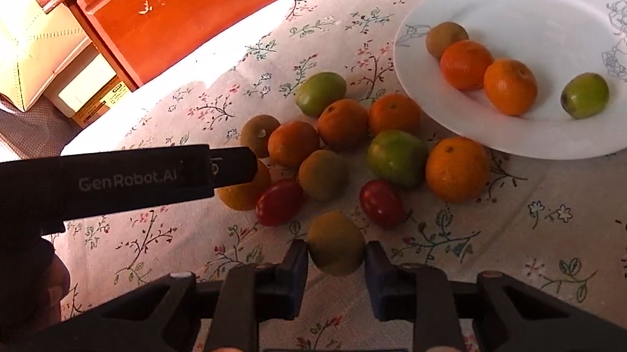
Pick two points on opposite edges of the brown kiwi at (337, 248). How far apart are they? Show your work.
True size ~ 2.5 cm
Endpoints: (326, 213), (346, 274)
Size in pixels = sqrt((346 - 326)**2 + (274 - 213)**2) = 64 px
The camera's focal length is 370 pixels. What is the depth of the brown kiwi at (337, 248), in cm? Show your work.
Depth = focal length * true size / size in pixels = 370 * 2.5 / 64 = 14.5 cm
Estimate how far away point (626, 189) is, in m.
0.147
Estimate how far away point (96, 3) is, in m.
0.308
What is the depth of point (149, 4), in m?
0.340
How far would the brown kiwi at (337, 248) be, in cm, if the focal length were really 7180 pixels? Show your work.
Depth = focal length * true size / size in pixels = 7180 * 2.5 / 64 = 280.5 cm
